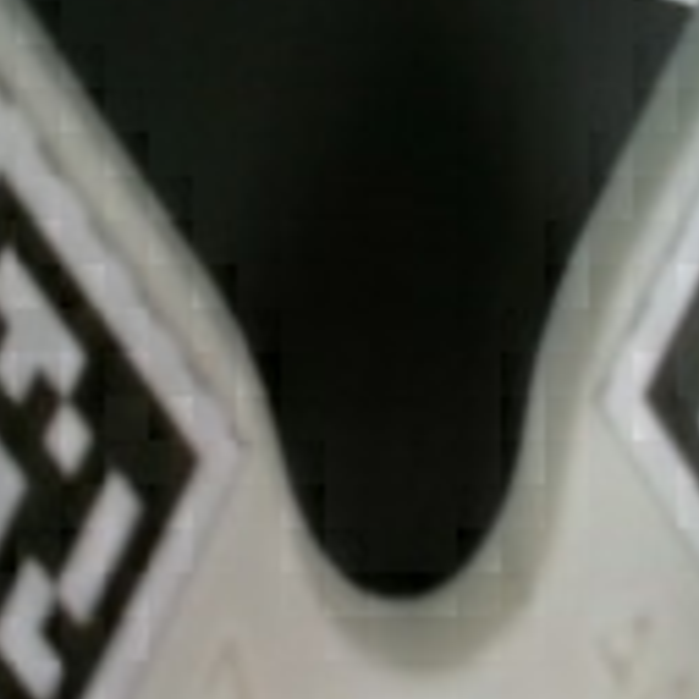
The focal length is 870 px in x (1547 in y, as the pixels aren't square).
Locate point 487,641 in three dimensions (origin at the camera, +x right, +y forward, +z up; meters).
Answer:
(0.011, 0.066, -0.013)

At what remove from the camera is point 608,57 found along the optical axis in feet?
0.36

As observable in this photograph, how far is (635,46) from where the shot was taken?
111 mm

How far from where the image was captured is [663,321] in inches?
2.74

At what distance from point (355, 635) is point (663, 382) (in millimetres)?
27

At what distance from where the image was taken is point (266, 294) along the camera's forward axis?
0.11 meters

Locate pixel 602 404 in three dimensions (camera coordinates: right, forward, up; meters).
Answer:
(0.020, 0.070, -0.003)

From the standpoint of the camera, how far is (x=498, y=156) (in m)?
0.11

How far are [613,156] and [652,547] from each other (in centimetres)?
4.7

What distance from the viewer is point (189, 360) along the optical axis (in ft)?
0.20

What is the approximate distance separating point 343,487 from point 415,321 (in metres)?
0.01

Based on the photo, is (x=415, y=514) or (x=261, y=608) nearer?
(x=261, y=608)

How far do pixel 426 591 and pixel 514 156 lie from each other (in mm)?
33

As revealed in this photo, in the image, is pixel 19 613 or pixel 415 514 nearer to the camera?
pixel 19 613

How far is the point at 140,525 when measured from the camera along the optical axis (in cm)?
6.2

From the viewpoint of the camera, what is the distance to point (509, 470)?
114 mm

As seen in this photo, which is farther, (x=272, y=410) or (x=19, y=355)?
(x=272, y=410)

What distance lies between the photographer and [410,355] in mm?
111

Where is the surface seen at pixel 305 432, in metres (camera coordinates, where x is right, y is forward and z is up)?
(-0.006, 0.110, -0.006)

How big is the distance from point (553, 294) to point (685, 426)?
4.2cm
